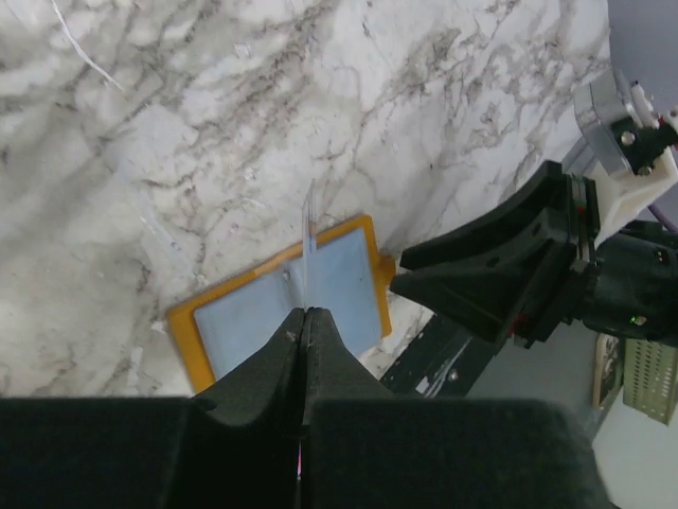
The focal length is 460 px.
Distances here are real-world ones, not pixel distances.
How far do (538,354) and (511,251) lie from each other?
412mm

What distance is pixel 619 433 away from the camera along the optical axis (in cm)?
220.5

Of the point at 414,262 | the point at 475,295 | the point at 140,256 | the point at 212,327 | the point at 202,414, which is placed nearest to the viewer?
the point at 202,414

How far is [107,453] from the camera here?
3.1cm

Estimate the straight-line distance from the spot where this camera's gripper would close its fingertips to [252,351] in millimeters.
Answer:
149

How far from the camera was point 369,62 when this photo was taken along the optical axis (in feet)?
1.049

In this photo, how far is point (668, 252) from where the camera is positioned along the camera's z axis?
264 mm

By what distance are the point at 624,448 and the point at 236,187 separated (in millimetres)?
2539

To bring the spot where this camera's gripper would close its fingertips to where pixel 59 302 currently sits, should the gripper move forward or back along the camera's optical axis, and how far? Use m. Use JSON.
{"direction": "forward", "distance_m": 0.067}

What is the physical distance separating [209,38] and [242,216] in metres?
0.098

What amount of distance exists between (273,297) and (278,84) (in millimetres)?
129

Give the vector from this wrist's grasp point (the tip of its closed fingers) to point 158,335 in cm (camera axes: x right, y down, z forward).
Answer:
(-9.0, 2.5, 10.4)

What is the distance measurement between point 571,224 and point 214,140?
0.196m

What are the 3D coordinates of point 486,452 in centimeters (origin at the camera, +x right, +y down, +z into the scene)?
(1.0, 1.4, 3.2)

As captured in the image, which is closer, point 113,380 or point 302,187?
point 113,380

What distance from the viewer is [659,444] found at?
2110 mm

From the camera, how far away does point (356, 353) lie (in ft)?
1.151

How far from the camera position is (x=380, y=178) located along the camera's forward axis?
1.146 feet

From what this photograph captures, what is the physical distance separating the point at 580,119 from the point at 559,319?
0.113 metres

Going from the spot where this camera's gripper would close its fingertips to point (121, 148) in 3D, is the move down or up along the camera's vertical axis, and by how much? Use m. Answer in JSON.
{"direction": "up", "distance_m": 0.072}

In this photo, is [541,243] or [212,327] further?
[212,327]

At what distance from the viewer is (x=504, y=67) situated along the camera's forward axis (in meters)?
0.433

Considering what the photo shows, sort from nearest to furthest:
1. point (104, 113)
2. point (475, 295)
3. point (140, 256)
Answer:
1. point (104, 113)
2. point (140, 256)
3. point (475, 295)

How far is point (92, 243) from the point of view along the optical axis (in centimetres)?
22.1

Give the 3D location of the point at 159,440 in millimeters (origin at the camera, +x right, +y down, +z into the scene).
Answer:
(-13, 13, 31)

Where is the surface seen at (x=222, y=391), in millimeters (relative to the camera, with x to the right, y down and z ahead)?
(-20, 24, 80)

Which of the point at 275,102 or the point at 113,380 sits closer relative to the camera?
the point at 113,380
